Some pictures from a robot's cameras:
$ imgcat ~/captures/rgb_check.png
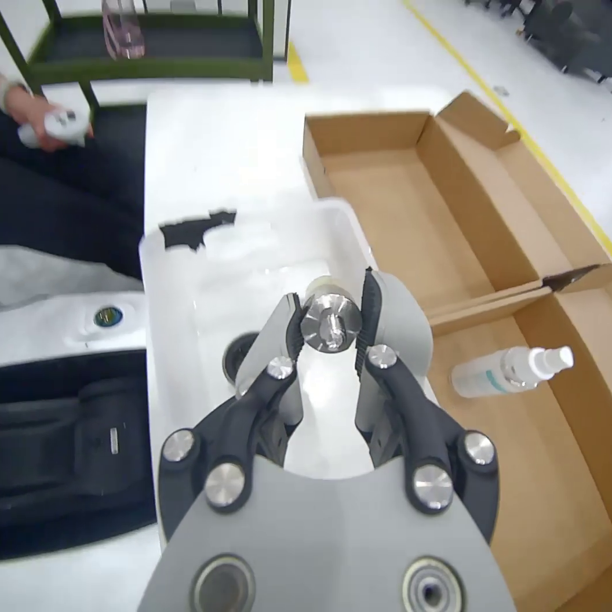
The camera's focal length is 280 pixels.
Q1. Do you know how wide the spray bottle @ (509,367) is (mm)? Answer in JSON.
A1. {"answer_mm": 40}

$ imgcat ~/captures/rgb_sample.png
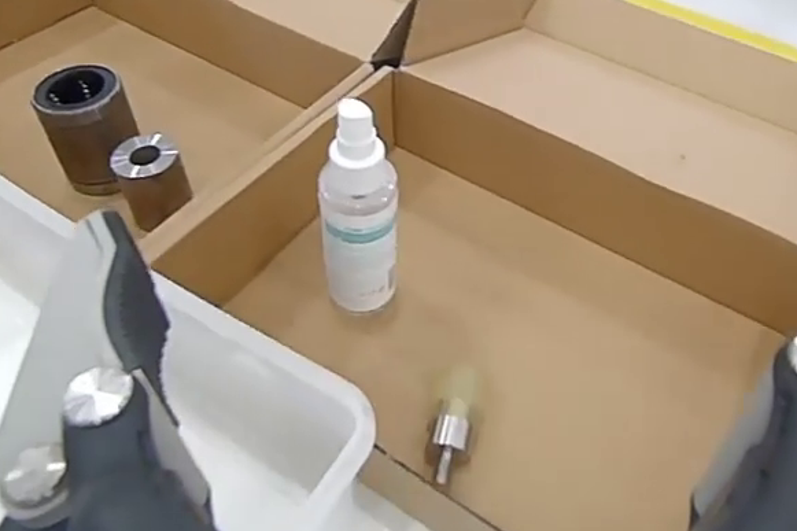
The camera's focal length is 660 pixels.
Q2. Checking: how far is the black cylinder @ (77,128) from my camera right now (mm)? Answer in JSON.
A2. {"answer_mm": 391}

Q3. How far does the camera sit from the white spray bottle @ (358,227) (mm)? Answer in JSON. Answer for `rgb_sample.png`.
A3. {"answer_mm": 330}

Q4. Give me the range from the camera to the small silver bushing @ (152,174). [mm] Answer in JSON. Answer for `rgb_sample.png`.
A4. {"answer_mm": 379}

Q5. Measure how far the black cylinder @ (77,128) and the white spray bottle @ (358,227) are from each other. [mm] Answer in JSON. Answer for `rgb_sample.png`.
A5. {"answer_mm": 199}

